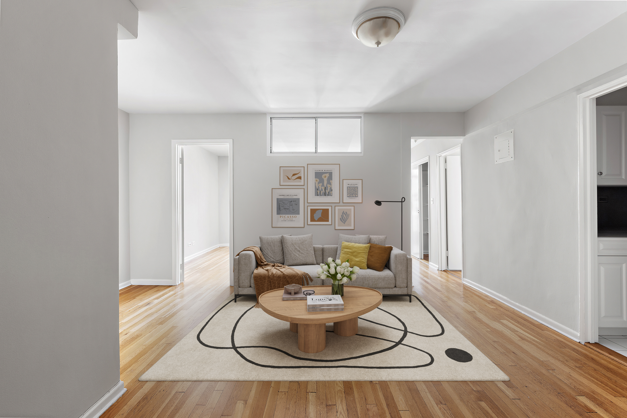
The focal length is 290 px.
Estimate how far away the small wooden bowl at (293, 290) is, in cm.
285.5
